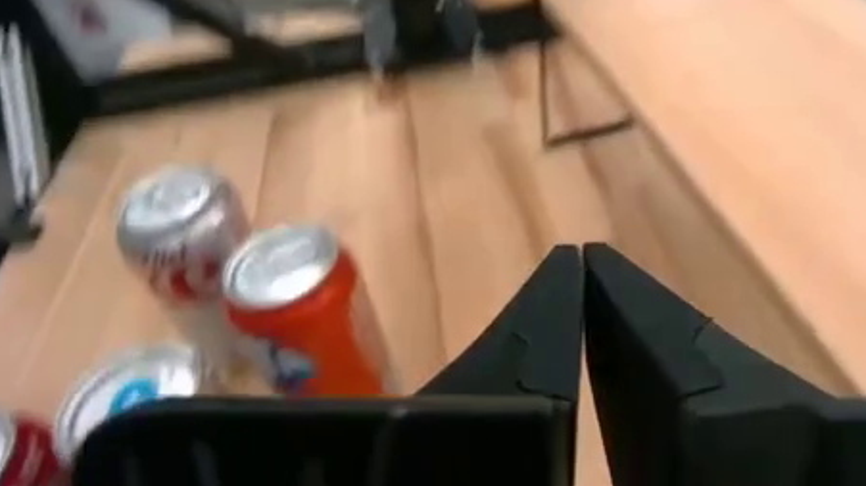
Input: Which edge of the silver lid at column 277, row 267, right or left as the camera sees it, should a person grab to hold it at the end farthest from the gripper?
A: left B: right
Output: A
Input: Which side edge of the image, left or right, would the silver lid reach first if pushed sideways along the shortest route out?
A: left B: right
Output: A
